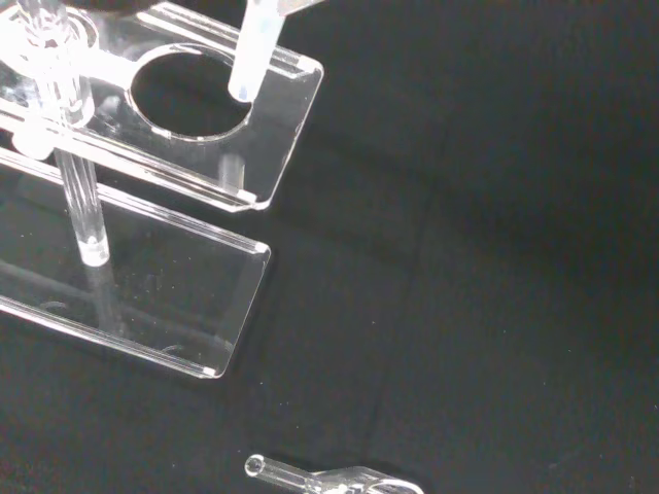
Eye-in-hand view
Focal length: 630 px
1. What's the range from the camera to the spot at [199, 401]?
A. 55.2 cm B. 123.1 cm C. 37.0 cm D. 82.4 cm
C. 37.0 cm
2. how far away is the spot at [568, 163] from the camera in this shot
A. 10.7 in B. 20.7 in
B. 20.7 in
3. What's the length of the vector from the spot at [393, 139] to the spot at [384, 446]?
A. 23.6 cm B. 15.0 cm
A. 23.6 cm
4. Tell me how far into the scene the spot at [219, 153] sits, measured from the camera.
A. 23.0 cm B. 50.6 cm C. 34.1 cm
A. 23.0 cm
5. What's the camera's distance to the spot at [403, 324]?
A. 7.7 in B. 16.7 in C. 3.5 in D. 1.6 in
B. 16.7 in
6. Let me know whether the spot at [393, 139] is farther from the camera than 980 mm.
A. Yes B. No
B. No
